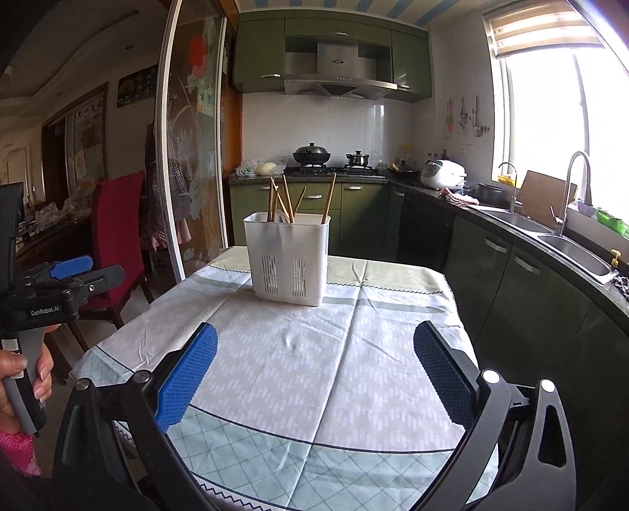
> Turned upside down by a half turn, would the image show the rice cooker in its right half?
no
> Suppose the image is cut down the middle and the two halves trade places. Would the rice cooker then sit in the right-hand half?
no
